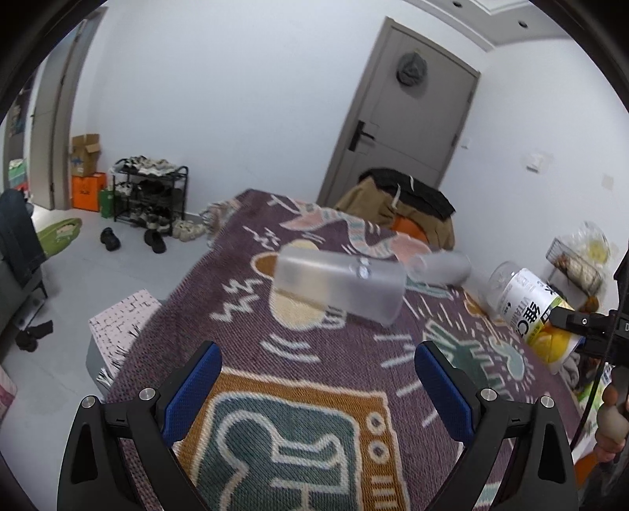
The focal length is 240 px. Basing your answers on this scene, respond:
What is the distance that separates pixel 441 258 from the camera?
0.46 m

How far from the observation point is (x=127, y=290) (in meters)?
1.06

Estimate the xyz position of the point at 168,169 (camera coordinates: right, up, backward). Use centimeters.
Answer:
(-105.8, 74.2, -138.3)

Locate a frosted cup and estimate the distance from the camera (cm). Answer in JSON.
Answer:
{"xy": [338, 285], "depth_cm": 28.3}

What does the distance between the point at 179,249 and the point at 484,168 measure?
7.095 feet

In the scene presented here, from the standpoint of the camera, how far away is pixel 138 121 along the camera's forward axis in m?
1.24

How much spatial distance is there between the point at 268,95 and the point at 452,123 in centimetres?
140.6

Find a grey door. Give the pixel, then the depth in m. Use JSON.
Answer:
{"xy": [401, 114], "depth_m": 1.410}

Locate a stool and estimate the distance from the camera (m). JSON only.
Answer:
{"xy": [122, 326], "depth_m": 0.471}

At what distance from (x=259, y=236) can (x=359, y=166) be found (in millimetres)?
1490

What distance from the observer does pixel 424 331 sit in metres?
0.33

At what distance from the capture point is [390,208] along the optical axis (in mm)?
1099

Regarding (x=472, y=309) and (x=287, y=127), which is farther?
(x=287, y=127)

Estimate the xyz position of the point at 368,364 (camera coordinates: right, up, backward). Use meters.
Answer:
(0.058, -0.101, -0.251)

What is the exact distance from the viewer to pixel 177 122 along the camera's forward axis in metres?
1.32

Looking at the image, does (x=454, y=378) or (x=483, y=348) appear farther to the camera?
(x=483, y=348)

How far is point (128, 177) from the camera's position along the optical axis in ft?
4.40

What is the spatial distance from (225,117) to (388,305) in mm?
1725

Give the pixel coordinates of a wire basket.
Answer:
[576,263]

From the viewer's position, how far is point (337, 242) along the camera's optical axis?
502 millimetres

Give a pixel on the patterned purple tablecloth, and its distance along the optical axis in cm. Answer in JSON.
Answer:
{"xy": [315, 377], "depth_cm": 21.5}

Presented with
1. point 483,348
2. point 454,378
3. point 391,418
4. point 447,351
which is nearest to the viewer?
point 454,378
